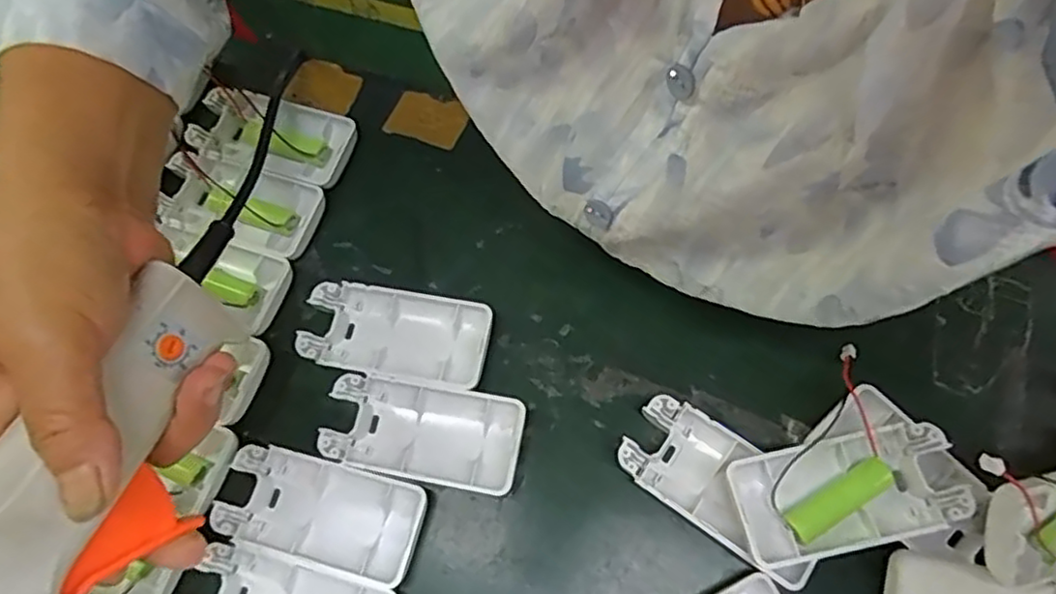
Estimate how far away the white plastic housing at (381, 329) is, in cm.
34.0
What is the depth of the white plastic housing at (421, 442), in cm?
32.0
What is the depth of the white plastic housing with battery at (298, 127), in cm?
39.0
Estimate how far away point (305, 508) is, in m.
0.303
